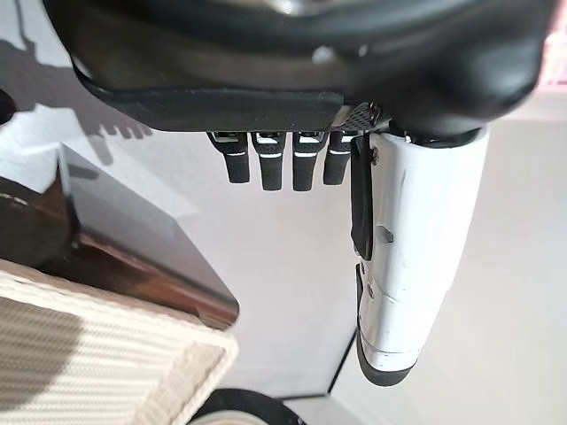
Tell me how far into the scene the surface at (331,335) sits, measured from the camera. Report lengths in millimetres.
1445 millimetres
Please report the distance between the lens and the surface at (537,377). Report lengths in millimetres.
1094 millimetres
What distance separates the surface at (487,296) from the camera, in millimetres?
1252 millimetres
